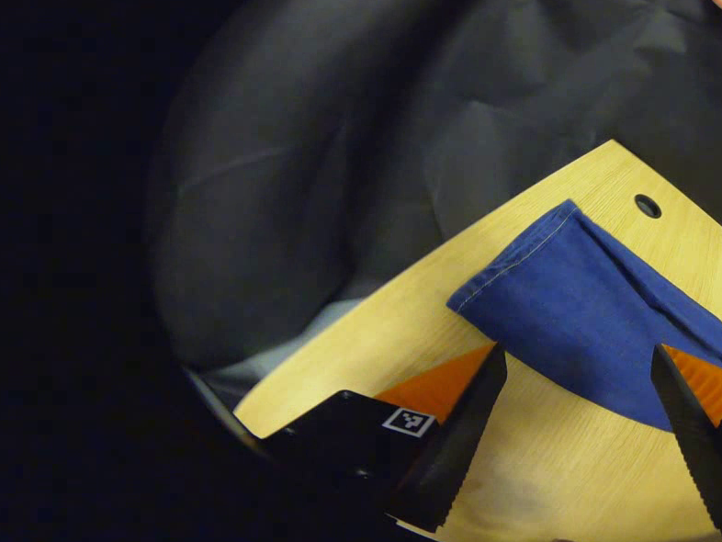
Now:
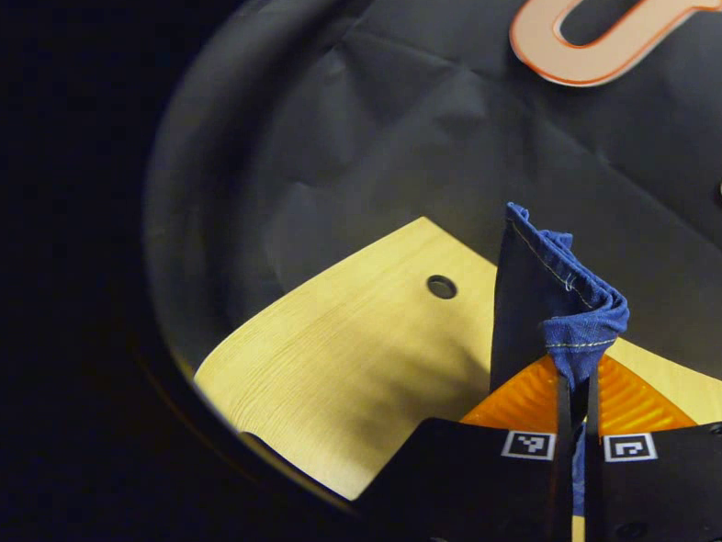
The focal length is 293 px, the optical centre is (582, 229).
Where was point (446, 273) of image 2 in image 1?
[648, 193]
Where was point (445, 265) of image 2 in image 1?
[645, 187]
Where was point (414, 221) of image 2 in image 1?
[605, 143]
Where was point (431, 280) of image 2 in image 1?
[637, 199]
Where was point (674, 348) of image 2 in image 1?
out of view
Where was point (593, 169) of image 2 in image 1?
out of view
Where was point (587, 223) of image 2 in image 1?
out of view
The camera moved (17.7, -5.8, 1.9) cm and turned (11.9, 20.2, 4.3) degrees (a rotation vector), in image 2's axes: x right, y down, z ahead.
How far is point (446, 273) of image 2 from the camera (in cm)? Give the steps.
Same point in image 1: (648, 193)
Lens distortion: too large to triangulate
Depth by eye ≈ 50.8 cm
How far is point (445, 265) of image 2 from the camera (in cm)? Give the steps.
Same point in image 1: (645, 187)
Lens distortion: too large to triangulate
Depth by eye ≈ 52.2 cm
